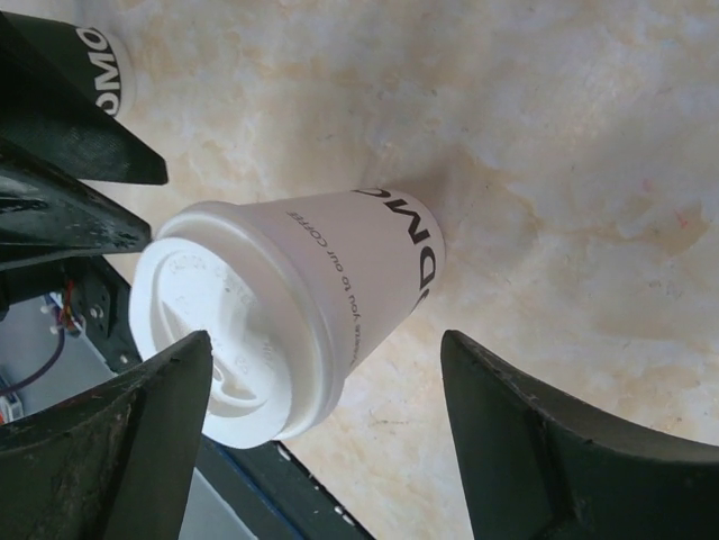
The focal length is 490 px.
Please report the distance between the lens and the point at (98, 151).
About 182 mm.
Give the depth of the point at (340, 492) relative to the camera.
Maybe 346 mm.
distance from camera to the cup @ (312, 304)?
I'd estimate 145 mm.
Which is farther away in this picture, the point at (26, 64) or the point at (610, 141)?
It's the point at (610, 141).
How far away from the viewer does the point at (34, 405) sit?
About 709 mm from the camera.
